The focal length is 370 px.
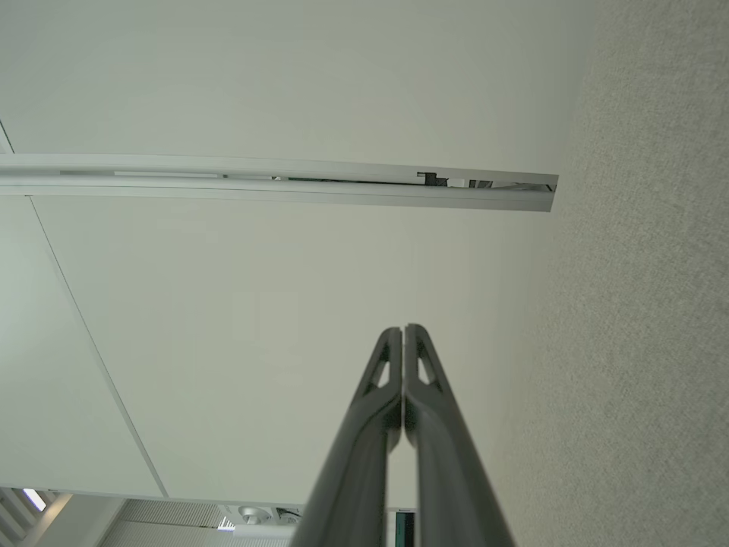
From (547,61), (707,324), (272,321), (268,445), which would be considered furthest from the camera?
(268,445)

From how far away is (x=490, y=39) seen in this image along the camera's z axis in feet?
1.904

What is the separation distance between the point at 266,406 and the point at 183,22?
0.785 metres

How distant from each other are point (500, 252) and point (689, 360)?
1.847 feet

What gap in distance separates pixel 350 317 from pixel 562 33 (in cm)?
61.8

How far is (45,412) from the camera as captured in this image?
3.273ft

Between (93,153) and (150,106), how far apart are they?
151 millimetres

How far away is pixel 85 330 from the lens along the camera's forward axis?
88.1cm

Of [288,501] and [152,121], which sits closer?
[152,121]

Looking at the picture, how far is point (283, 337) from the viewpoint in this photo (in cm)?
84.7

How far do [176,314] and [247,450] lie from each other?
0.427 m

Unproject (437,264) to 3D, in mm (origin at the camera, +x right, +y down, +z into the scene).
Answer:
(145, -17, 735)

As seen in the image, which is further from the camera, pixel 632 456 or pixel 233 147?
pixel 233 147

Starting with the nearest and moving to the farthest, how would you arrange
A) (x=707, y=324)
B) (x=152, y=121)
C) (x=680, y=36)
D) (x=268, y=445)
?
(x=707, y=324), (x=680, y=36), (x=152, y=121), (x=268, y=445)

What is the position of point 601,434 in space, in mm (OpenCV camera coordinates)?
(161, 110, 232)

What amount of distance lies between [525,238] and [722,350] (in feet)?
1.889

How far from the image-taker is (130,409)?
38.78 inches

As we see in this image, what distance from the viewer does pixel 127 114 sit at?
69.7 cm

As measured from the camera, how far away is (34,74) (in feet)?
2.249

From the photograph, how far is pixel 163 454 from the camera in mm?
1050

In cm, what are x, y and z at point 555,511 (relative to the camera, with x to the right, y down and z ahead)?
(16.5, 20.7, 29.3)

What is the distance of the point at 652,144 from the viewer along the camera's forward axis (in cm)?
21.1
